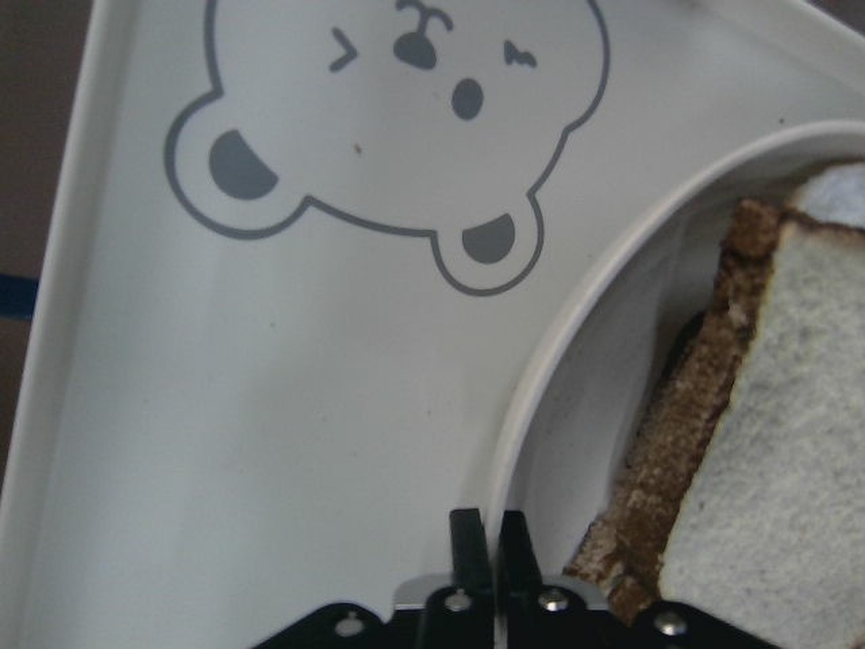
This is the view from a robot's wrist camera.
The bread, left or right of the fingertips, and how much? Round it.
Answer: 7cm right.
